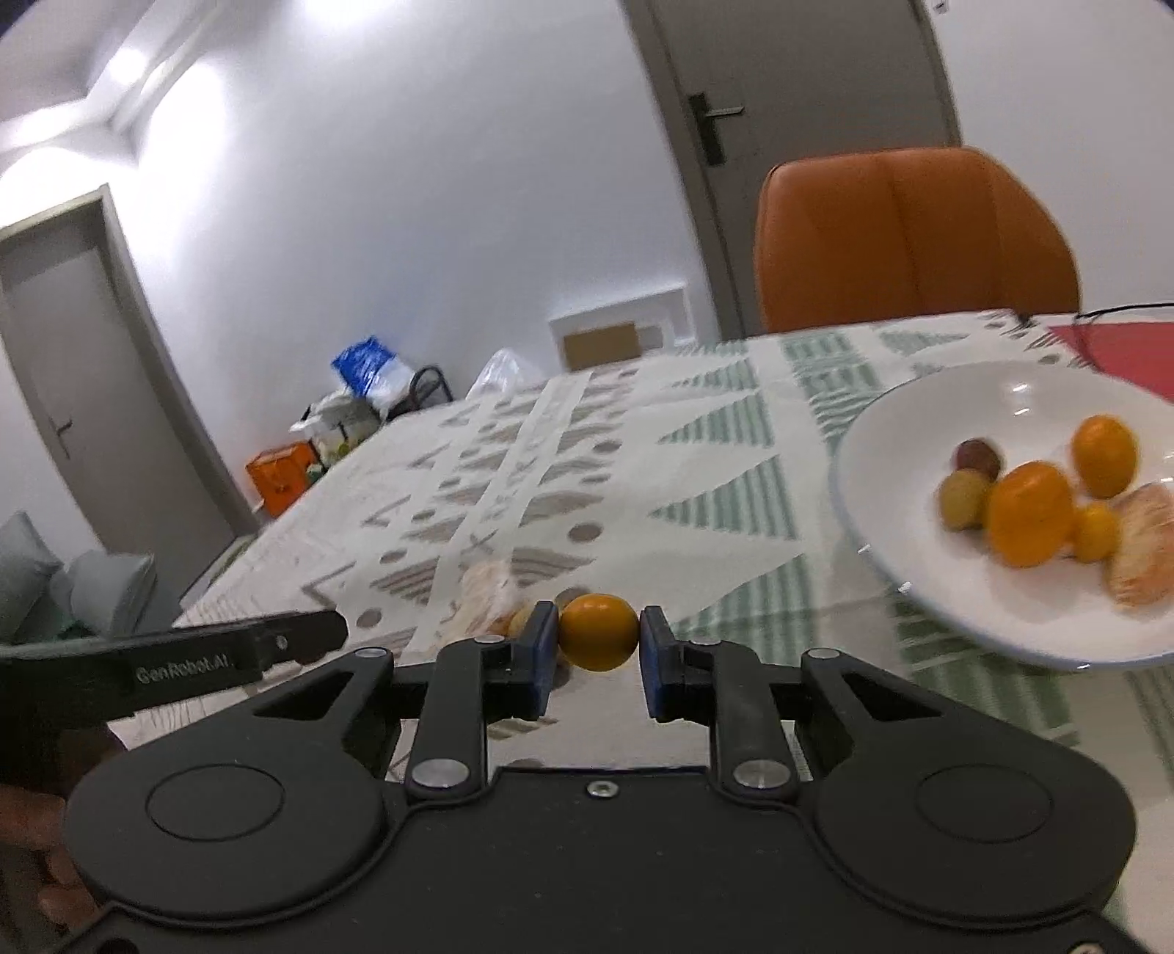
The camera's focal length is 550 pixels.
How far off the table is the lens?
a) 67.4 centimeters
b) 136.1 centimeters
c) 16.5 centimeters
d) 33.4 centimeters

c)

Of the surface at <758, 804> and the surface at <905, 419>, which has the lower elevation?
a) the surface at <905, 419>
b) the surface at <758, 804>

a)

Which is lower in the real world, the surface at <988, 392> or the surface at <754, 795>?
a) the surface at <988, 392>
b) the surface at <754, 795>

a)

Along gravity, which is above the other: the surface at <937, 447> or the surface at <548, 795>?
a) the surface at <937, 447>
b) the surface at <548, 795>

b)

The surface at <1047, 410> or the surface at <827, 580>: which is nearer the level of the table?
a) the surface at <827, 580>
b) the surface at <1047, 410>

a)

